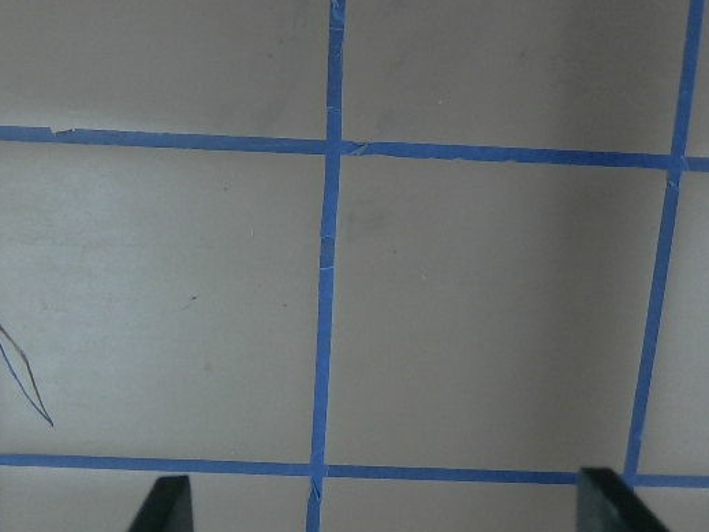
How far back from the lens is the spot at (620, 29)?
~0.428 m.
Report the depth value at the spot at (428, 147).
~0.437 m.
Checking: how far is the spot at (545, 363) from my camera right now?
~0.474 m.
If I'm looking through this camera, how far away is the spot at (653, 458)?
~0.494 m.
